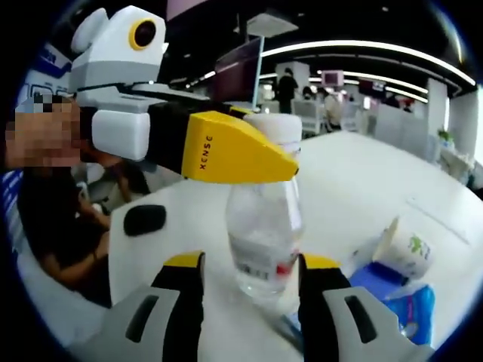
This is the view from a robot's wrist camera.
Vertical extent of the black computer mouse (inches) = 0.9
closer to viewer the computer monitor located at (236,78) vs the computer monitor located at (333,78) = computer monitor located at (236,78)
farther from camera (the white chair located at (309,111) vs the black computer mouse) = white chair
